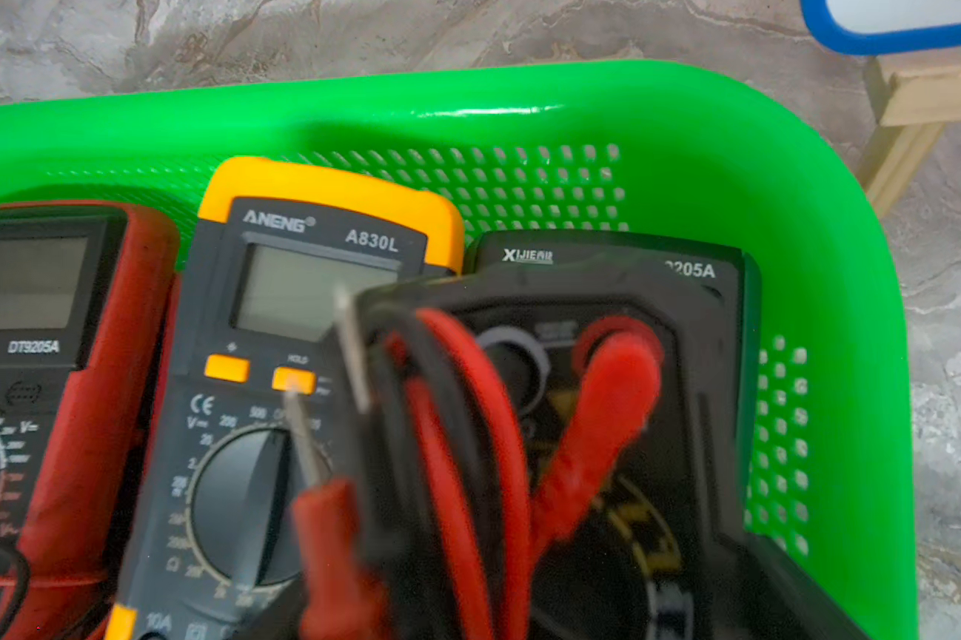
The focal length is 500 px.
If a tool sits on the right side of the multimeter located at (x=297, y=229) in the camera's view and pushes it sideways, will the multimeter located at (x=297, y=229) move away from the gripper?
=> yes
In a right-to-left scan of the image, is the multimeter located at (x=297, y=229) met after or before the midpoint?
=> after
